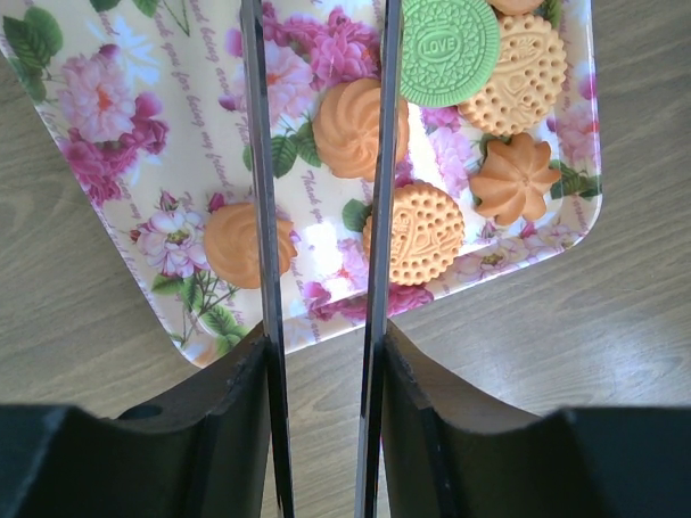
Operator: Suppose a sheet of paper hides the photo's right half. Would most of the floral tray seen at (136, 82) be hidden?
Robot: No.
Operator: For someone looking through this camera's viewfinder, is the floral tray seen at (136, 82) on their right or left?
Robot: Left.
